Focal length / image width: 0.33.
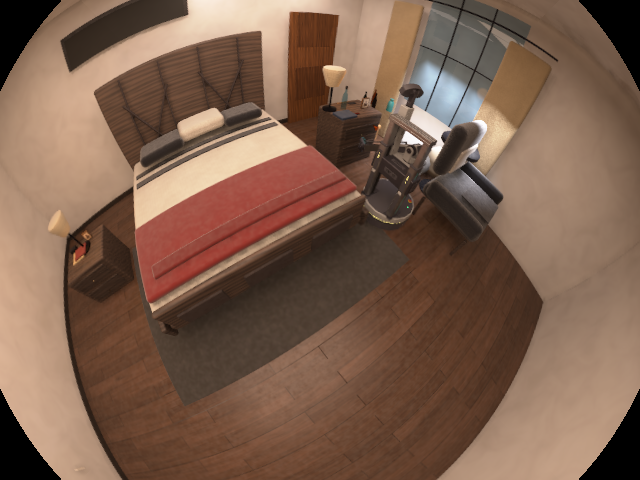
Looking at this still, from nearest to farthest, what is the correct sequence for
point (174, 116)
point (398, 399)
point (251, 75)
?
point (398, 399) < point (174, 116) < point (251, 75)

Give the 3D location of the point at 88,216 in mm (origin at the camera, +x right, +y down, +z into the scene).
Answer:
(-3742, -380, 1939)

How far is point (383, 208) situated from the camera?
2.16 m

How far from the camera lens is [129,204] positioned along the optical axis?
222.9 cm

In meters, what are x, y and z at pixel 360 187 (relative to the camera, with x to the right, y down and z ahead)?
(0.521, -0.675, 2.642)

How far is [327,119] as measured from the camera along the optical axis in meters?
2.30

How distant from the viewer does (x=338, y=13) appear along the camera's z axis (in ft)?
6.52

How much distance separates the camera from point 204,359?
4.830 feet

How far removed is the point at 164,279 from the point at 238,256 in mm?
568

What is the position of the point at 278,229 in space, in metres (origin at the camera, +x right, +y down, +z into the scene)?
(-0.291, -0.074, 1.469)

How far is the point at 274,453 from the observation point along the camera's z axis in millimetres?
1108

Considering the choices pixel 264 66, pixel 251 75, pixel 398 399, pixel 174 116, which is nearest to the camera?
pixel 398 399

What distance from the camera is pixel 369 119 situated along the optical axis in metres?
2.32

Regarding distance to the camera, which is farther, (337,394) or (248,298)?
(248,298)

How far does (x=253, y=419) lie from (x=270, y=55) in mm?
4286

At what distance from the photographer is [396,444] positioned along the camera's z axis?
118.6 centimetres

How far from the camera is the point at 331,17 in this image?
1928 mm

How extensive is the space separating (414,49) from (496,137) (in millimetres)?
1750

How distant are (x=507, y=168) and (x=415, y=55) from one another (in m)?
2.08

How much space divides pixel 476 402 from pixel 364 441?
129.1cm

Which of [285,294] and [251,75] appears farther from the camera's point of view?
[251,75]

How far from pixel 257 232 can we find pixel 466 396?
2.56 metres

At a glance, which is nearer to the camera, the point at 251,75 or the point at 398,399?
the point at 398,399
